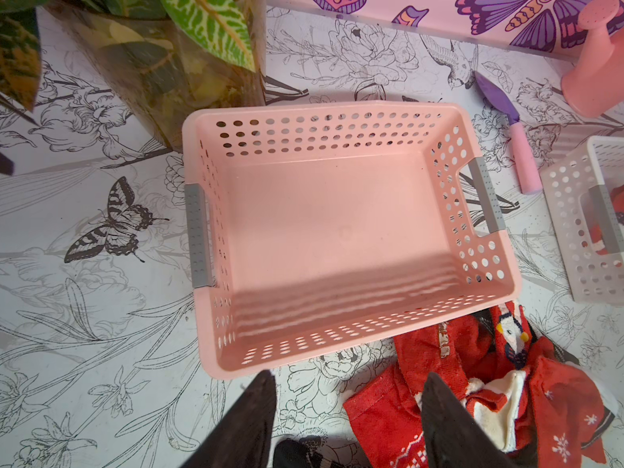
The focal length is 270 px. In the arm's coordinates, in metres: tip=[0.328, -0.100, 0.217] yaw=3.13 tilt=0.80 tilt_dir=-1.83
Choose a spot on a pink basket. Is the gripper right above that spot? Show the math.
Pink basket: pixel (340, 253)
Spot straight below the gripper: (311, 353)
Offset right in the picture ≈ 0.037 m
Offset up in the picture ≈ 0.094 m
Picture right, in the arm's axes = (cos(yaw), sin(yaw)) = (cos(3.13), sin(3.13)) = (-1.000, 0.012)
Picture up, in the arm's axes = (-sin(yaw), cos(yaw)) = (-0.012, -1.000)
Move = offset right * picture right + offset up * picture up = 0.037 * (-1.000, 0.012) + 0.094 * (-0.012, -1.000) = (-0.038, -0.094) m
Goal = tip + move = (0.328, -0.100) + (-0.038, -0.094) = (0.290, -0.194) m
Distance to move = sqrt((-0.038)^2 + (-0.094)^2) = 0.101 m
Lined up (within 0.02 m)? 0.101 >= 0.02, so no
